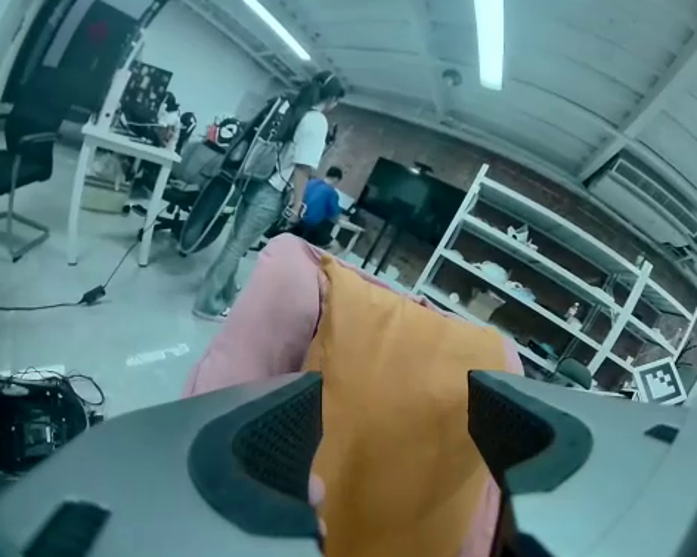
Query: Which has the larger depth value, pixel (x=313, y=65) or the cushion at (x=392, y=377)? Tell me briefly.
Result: Pixel (x=313, y=65).
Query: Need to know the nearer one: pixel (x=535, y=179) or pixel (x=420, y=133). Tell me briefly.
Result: The nearer one is pixel (x=535, y=179).
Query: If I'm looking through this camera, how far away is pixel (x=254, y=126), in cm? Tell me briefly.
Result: Roughly 102 cm.
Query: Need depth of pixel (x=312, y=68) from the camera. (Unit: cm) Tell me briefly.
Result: Maybe 298 cm.
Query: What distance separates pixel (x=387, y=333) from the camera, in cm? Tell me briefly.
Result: Around 26 cm.
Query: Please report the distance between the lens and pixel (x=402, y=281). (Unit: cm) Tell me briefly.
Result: 287 cm from the camera.
